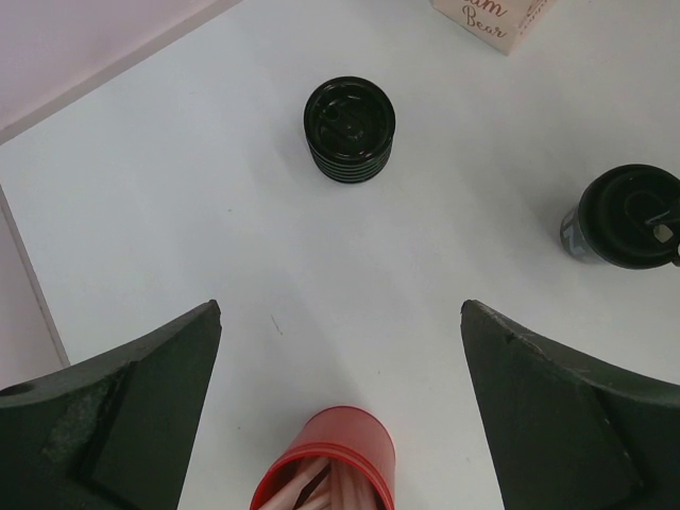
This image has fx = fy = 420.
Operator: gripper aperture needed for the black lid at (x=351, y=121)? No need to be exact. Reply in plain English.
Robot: I'd say 3 inches.
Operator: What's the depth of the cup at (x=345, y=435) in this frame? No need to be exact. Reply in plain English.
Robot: The cup at (x=345, y=435) sits about 13 inches away.
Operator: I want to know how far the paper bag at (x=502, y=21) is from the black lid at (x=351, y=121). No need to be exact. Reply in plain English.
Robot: My estimate is 8 inches.
